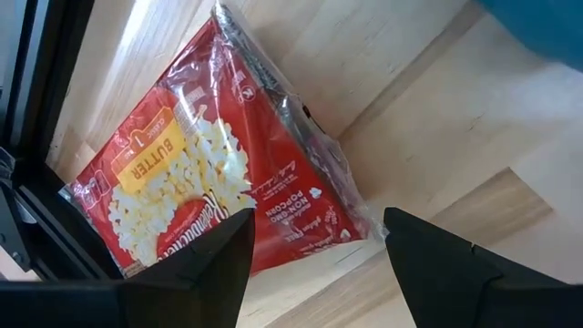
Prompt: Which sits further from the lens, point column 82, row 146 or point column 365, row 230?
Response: point column 82, row 146

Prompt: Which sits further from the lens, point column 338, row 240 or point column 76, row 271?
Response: point column 76, row 271

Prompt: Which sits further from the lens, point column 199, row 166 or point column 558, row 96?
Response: point column 199, row 166

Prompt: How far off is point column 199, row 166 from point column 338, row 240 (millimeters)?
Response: about 66mm

